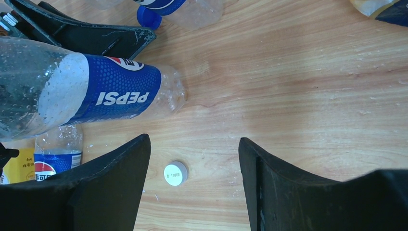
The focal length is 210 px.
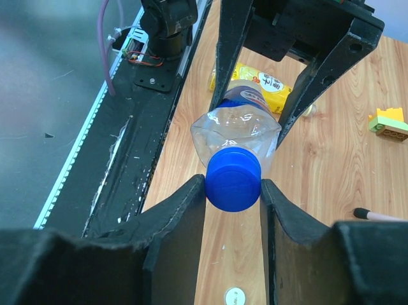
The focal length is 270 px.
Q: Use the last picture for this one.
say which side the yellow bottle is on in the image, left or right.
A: right
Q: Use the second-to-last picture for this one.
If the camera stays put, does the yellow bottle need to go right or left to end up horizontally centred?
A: right
